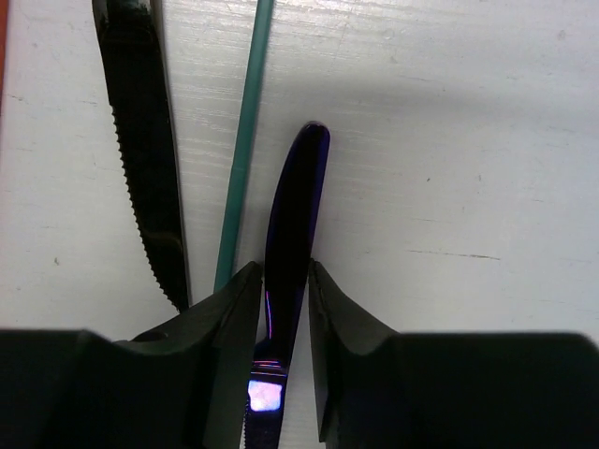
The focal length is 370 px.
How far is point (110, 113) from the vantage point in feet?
0.401

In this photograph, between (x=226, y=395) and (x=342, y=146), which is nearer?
(x=226, y=395)

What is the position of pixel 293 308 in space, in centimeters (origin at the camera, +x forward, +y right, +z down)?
(15.3, -0.3, 3.2)

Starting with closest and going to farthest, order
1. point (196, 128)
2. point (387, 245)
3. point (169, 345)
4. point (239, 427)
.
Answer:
1. point (169, 345)
2. point (239, 427)
3. point (196, 128)
4. point (387, 245)

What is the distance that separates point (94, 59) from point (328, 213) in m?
0.093

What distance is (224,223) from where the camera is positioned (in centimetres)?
13.9

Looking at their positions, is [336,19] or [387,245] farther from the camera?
[387,245]

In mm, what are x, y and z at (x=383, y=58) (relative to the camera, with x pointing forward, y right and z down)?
(116, 27, -55)

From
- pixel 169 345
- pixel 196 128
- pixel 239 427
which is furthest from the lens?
pixel 196 128

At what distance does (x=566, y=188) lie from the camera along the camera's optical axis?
0.445ft

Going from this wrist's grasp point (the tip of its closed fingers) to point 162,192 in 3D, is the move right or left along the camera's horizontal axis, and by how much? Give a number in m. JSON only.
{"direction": "left", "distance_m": 0.043}

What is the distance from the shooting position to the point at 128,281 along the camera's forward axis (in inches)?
5.91

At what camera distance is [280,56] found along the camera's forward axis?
0.116m

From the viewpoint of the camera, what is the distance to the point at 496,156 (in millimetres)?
130

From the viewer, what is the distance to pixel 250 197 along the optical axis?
136 millimetres

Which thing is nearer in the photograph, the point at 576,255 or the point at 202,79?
the point at 202,79

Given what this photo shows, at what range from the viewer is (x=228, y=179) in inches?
5.21

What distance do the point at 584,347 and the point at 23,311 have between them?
191 millimetres

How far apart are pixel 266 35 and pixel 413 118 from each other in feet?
0.181

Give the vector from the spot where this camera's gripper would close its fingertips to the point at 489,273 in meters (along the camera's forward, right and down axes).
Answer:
(0.001, 0.085, 0.001)

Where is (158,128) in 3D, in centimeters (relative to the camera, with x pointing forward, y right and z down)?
(12.3, -4.7, -3.4)

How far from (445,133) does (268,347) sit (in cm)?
11.3

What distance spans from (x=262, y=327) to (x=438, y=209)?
3.49 inches

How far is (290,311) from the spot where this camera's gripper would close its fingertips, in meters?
0.018

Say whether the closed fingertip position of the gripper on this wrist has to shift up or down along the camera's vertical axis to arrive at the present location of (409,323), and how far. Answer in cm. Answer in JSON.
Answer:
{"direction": "down", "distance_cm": 2.5}

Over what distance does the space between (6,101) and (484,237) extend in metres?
0.177

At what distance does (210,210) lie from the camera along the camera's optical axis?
0.138 meters
